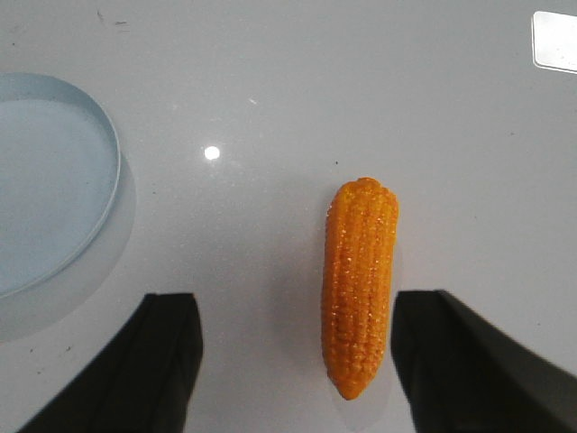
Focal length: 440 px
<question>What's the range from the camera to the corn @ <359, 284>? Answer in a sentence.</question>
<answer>Measured from the camera, the corn @ <359, 284> is 266 millimeters away.</answer>
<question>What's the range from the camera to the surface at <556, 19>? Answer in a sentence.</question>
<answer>Measured from the camera, the surface at <556, 19> is 414 millimeters away.</answer>
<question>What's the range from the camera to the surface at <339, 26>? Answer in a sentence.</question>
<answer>Measured from the camera, the surface at <339, 26> is 407 millimeters away.</answer>
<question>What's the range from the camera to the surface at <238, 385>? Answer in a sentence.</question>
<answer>Measured from the camera, the surface at <238, 385> is 281 millimeters away.</answer>
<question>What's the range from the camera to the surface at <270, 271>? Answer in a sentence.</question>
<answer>Measured from the camera, the surface at <270, 271> is 312 millimeters away.</answer>
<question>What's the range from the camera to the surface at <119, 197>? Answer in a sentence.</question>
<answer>Measured from the camera, the surface at <119, 197> is 334 millimeters away.</answer>
